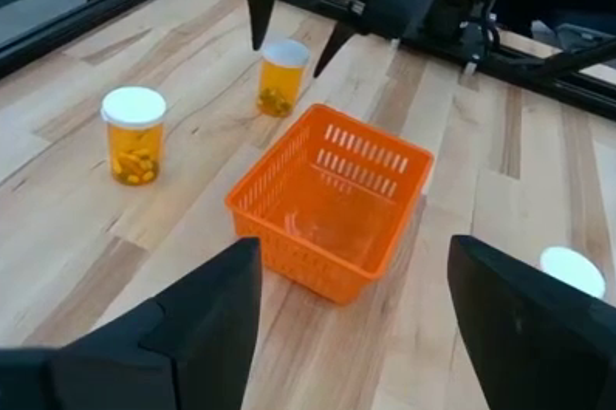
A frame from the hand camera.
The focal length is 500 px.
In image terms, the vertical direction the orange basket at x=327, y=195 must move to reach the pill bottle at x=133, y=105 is up.
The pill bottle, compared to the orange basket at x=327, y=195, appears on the left side in the image.
